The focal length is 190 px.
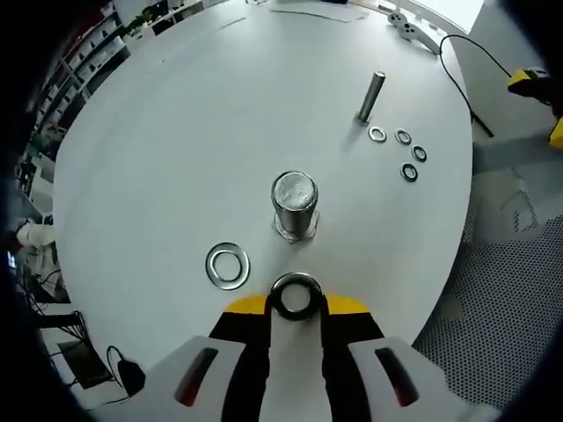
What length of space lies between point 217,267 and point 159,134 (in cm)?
17.4

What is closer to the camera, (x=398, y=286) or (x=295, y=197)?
(x=295, y=197)

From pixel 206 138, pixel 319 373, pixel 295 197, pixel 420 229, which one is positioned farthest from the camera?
pixel 206 138

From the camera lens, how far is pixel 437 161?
0.152m

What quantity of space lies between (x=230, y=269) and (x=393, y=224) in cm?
13.3

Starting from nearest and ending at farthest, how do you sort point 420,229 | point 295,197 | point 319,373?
1. point 295,197
2. point 319,373
3. point 420,229

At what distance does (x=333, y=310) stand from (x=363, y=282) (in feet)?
0.182

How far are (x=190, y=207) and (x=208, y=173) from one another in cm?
3.4

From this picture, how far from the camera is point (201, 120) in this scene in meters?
0.166

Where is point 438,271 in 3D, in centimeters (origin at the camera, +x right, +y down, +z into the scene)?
(13.2, 5.2, 12.6)

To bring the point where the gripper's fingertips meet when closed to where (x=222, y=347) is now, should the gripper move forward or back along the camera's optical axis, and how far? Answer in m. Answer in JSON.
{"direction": "back", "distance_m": 0.070}

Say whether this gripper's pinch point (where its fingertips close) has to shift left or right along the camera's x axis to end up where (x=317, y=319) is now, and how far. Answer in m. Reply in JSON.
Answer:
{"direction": "right", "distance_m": 0.020}

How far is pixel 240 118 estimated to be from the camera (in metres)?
0.164

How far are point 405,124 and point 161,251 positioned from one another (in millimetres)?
279

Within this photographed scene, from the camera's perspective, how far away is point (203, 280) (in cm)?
12.8

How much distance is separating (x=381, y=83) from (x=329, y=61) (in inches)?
5.53

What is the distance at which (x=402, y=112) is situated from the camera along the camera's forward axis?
0.550ft

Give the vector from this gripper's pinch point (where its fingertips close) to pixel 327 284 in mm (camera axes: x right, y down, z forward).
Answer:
(27, 1, 3)

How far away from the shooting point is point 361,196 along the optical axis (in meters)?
0.143

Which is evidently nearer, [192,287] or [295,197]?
[295,197]

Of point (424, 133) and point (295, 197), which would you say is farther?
point (424, 133)

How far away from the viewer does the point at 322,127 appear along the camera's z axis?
0.159 metres

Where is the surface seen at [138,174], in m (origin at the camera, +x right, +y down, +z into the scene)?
(-0.175, -0.045, 0.152)

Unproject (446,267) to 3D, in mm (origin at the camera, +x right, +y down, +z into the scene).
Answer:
(144, 50, 126)

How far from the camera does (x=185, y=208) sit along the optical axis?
0.466 feet

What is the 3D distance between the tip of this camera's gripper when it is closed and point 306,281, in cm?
1.2

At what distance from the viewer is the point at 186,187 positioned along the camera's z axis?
0.147 m
